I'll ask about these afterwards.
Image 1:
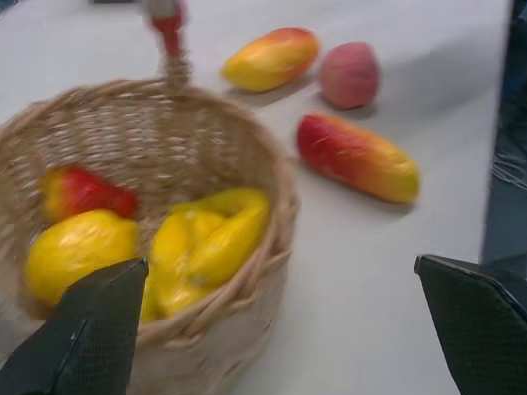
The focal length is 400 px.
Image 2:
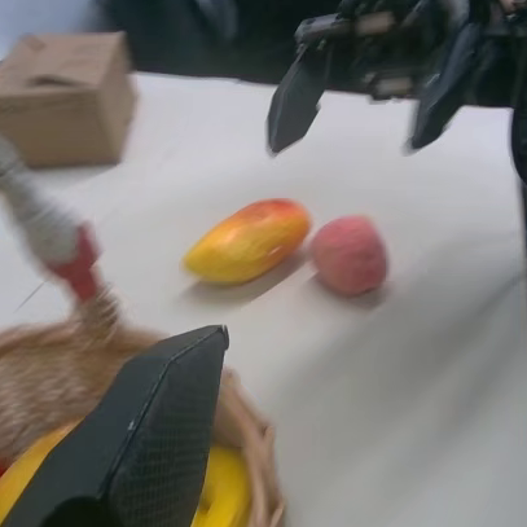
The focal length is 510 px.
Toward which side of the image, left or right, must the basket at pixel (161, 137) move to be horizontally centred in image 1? Right
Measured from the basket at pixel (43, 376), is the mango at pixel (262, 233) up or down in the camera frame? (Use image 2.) Up
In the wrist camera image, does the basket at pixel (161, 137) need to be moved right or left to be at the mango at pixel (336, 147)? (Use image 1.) Right
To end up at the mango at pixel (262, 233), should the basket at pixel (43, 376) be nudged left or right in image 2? Right
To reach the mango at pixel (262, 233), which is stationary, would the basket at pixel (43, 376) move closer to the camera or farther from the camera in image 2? Farther
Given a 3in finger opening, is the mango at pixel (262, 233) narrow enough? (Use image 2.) Yes
